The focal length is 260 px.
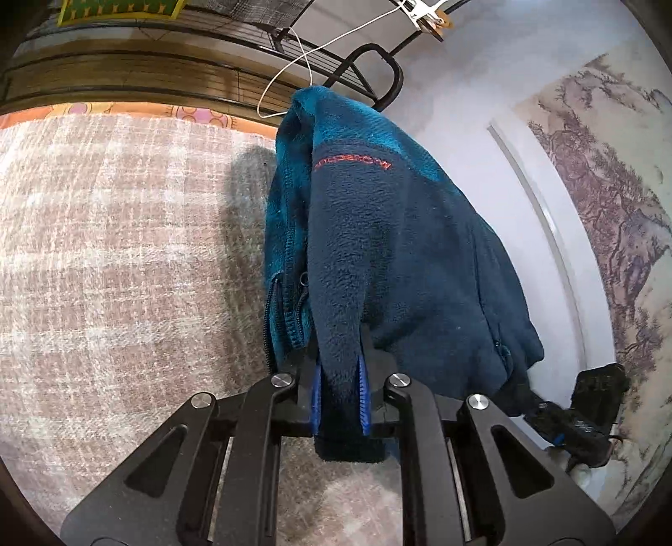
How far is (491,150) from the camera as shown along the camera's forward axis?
2.409 ft

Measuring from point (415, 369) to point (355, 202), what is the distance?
0.315 feet

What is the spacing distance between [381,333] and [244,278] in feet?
0.28

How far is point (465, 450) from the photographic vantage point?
53mm

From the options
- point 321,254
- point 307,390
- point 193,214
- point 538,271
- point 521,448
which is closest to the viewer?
point 521,448

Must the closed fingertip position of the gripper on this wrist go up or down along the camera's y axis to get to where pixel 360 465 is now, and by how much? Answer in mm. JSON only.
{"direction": "down", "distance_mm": 103}

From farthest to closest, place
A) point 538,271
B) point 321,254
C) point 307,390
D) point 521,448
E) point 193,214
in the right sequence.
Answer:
point 538,271
point 193,214
point 321,254
point 307,390
point 521,448

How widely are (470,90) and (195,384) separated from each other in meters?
1.18

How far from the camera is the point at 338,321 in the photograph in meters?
0.10

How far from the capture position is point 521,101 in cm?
60.1

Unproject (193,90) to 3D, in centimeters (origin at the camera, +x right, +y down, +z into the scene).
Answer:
(-45.2, -54.7, 57.0)

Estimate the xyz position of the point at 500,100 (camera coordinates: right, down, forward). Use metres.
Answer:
(0.609, -0.615, 0.666)

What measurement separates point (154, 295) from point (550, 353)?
37.73 inches

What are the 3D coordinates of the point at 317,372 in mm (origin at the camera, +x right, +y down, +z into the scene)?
(-7, 37, 84)

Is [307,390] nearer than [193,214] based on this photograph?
Yes

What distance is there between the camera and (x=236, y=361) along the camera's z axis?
124 millimetres

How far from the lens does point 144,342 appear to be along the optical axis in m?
0.09

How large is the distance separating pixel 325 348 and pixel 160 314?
0.09 metres

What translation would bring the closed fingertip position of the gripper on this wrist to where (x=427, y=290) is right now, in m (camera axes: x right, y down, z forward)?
(0.049, -0.021, 0.003)

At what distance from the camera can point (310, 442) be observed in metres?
0.13

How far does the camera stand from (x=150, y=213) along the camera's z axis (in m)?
0.12

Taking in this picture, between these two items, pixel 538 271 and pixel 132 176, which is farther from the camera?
pixel 538 271

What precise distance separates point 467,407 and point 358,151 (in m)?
0.12

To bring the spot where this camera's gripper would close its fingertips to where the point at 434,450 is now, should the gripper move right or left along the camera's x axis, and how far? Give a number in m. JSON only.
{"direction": "right", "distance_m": 0.023}

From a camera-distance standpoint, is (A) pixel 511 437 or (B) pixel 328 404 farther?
(B) pixel 328 404

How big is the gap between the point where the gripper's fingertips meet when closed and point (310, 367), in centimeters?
4.7

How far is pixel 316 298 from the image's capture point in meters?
0.10
